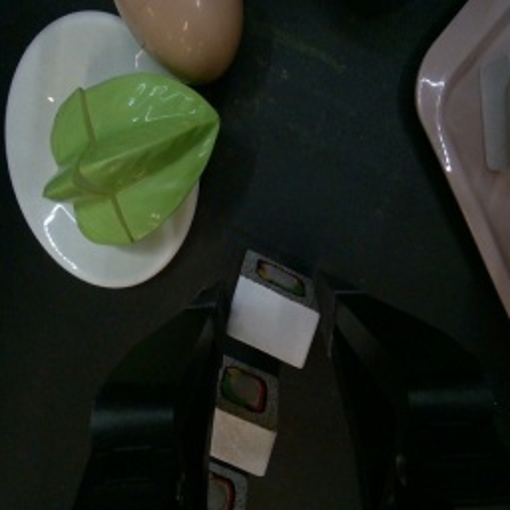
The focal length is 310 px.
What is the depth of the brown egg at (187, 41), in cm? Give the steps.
True span ≈ 4.1 cm
Opposite edges: (138, 41), (240, 41)
Span in pixels = 240 − 138 = 102 px
Distance from the camera = focal length × true span / span in pixels = 310 × 4.1 / 102 = 12.5 cm
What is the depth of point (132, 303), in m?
0.177
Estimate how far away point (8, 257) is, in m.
0.180
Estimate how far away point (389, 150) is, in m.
0.153
